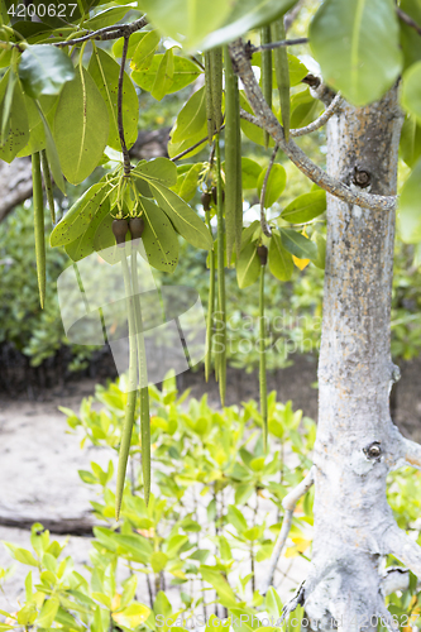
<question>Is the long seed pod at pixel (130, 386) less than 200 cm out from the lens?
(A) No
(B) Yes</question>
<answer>(B) Yes</answer>
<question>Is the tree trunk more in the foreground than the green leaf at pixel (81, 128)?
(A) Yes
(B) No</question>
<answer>(B) No</answer>
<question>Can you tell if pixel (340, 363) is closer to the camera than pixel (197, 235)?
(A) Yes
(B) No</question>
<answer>(B) No</answer>
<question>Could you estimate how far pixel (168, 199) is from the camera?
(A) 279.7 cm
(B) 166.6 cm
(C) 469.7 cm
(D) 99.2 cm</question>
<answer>(D) 99.2 cm</answer>
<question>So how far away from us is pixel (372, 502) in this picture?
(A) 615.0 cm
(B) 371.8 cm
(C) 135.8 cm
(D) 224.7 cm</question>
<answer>(C) 135.8 cm</answer>
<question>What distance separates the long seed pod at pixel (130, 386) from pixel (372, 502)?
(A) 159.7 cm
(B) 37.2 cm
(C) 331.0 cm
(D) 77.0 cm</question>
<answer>(D) 77.0 cm</answer>
